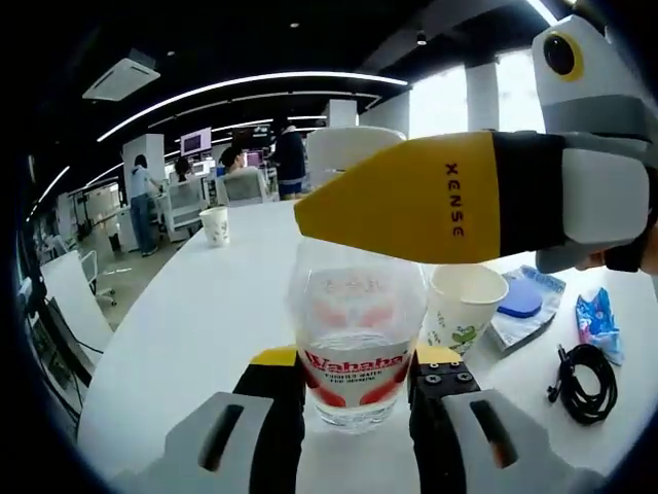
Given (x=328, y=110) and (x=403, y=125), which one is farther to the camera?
(x=328, y=110)

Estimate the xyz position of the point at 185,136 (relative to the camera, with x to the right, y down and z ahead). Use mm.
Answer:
(-2389, -1701, 2142)

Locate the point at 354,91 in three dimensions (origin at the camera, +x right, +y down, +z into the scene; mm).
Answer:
(114, -3928, 4210)

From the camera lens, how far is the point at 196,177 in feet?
6.57

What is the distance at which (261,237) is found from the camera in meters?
0.49

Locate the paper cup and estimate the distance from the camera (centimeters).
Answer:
(460, 308), 14.8 centimeters

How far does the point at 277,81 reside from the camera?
3333 mm

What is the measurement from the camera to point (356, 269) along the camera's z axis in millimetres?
84

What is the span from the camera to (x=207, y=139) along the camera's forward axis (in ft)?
7.40

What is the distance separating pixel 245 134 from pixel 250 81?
1.99 meters

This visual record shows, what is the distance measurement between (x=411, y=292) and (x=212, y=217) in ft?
1.55

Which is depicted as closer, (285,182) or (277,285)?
(277,285)

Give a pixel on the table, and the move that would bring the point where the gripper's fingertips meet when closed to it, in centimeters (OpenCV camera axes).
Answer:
[195,309], offset (-21.2, 2.8, 11.7)

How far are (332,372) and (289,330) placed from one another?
6.29 inches

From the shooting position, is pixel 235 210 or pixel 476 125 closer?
pixel 235 210

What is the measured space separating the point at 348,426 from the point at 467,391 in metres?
0.08

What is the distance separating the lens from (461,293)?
185mm

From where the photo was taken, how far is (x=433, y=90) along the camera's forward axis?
2983mm

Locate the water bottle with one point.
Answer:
(356, 340)

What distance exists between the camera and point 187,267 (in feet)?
1.15
